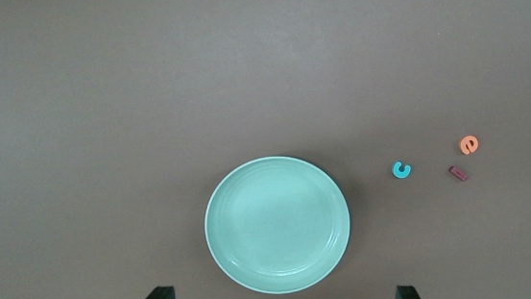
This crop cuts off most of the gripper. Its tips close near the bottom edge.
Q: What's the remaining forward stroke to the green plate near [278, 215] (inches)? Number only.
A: 14.1
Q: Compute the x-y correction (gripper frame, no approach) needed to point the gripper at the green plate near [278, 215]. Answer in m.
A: 0.035 left and 0.058 down
